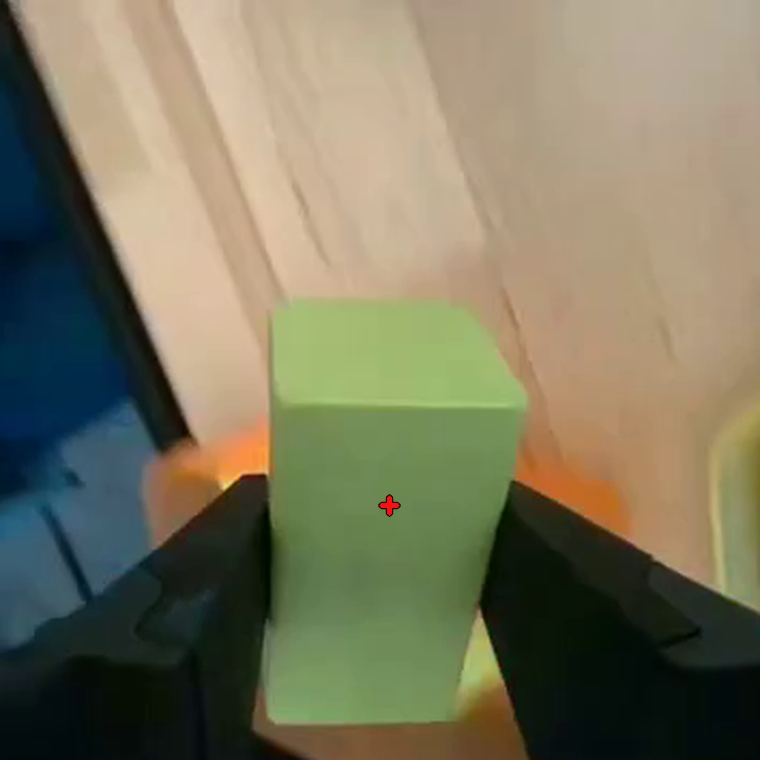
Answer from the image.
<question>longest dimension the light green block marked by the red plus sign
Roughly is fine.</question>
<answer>0.06 m.</answer>
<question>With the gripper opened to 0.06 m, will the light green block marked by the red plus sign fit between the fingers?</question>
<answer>Yes.</answer>
